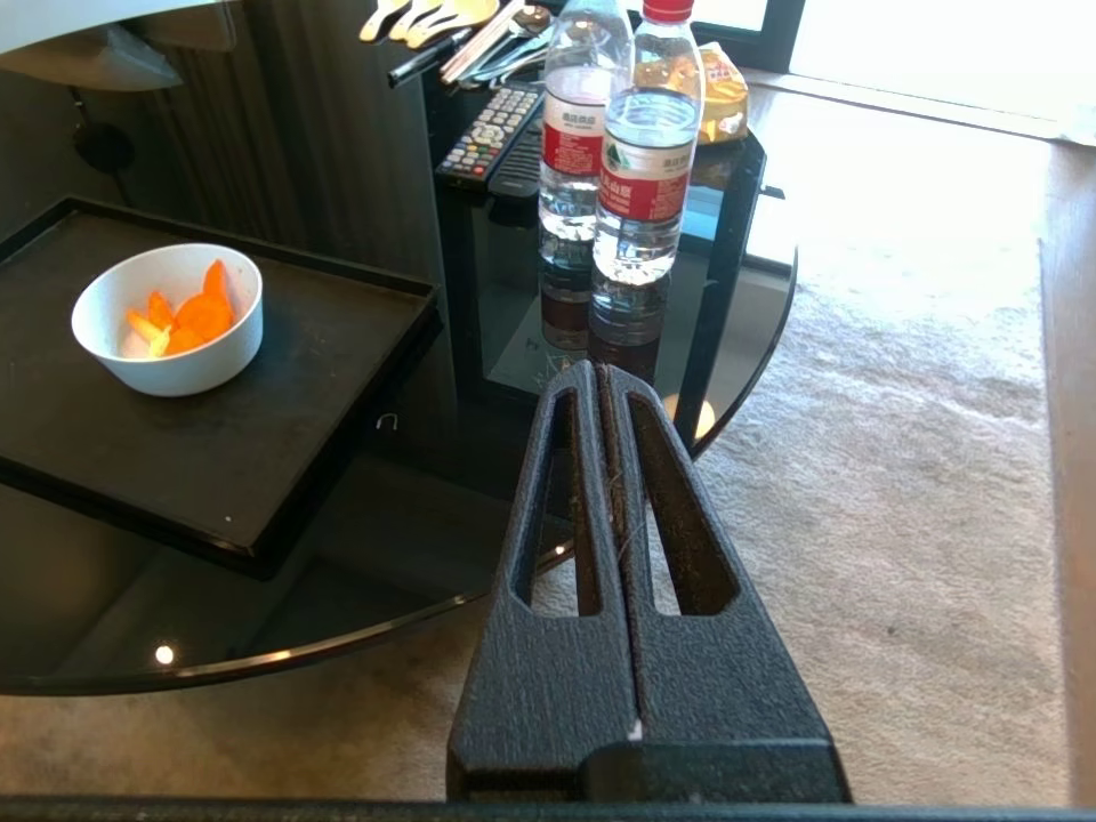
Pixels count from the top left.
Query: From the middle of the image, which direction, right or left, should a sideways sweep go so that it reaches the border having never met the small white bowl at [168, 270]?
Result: right
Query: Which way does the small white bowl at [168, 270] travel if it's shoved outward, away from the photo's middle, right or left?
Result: left
